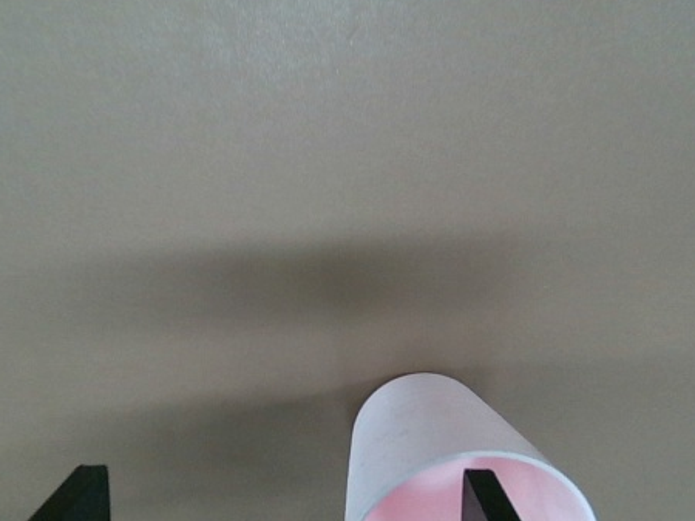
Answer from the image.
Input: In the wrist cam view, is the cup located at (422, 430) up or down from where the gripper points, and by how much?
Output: 0.3 inches up
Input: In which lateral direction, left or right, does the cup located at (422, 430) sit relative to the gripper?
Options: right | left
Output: right
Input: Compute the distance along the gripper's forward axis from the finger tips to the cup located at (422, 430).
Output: 0.8 inches
